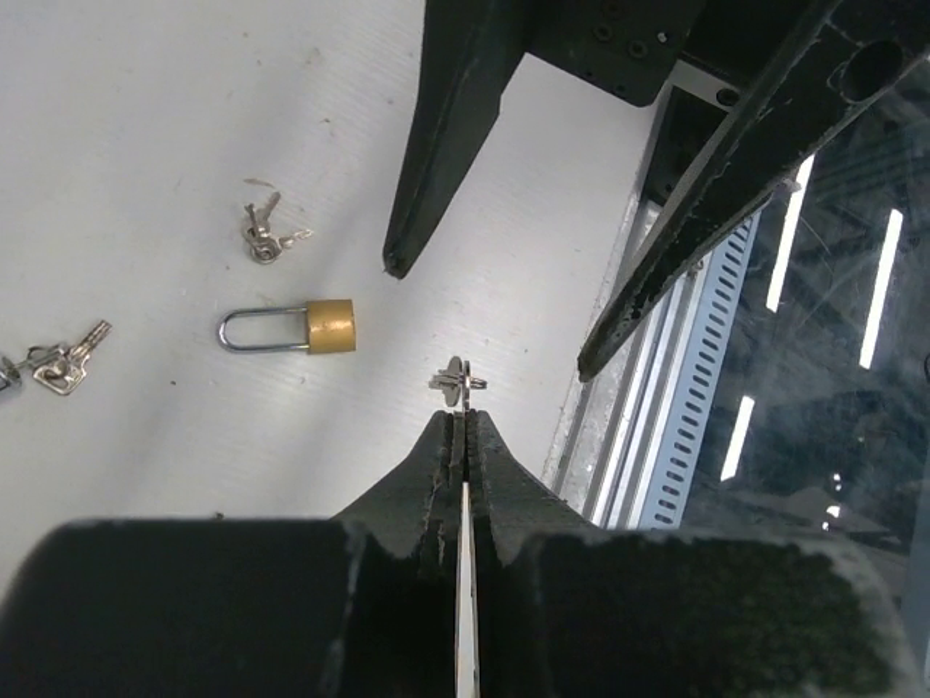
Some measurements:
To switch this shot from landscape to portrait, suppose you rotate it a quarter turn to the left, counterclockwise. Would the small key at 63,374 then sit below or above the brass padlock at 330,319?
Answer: Below
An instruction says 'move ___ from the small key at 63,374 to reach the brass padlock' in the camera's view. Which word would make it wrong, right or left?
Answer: Left
